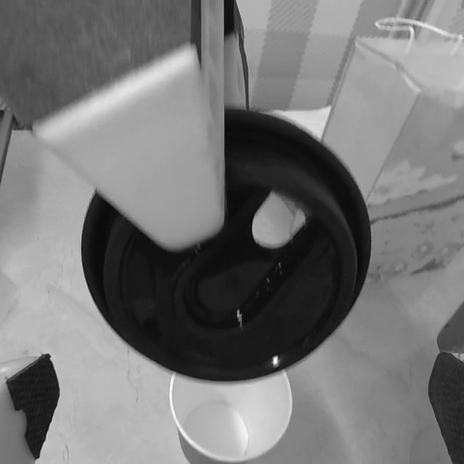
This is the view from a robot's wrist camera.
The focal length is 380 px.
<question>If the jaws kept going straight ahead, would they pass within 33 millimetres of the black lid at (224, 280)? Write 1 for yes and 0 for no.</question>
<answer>1</answer>
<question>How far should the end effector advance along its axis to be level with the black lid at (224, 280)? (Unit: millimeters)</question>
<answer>19 millimetres</answer>
